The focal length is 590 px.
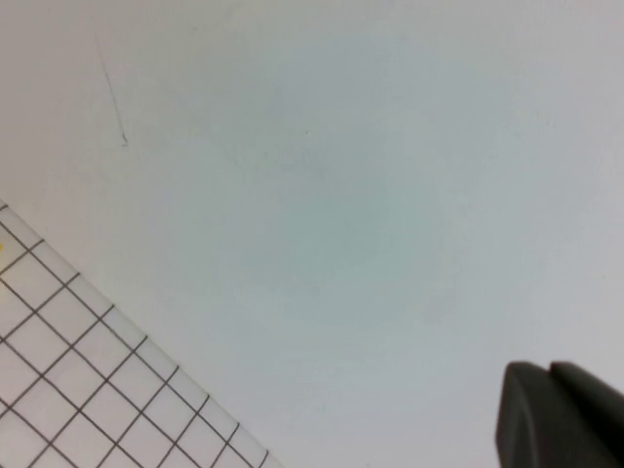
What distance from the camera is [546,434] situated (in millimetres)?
84

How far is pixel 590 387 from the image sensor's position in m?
0.10

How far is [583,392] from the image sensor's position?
9.7cm

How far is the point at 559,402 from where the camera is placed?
0.306ft

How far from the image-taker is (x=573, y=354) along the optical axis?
1.528 ft

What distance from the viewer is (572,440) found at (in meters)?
0.08
